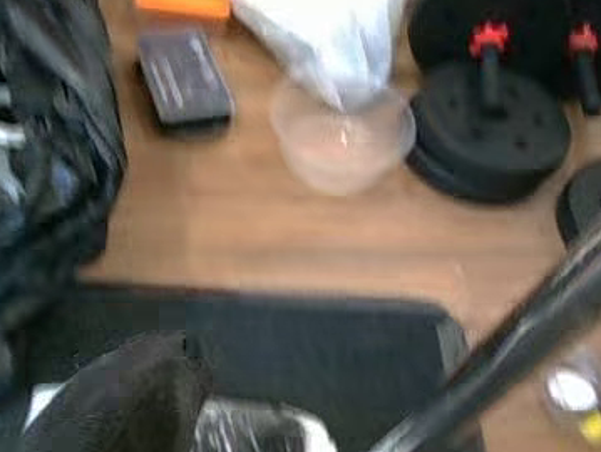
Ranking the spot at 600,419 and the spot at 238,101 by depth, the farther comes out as the spot at 238,101.
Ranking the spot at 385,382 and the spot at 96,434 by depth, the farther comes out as the spot at 385,382.
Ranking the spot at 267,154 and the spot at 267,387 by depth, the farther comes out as the spot at 267,154.
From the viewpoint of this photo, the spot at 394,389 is 64.1cm away.
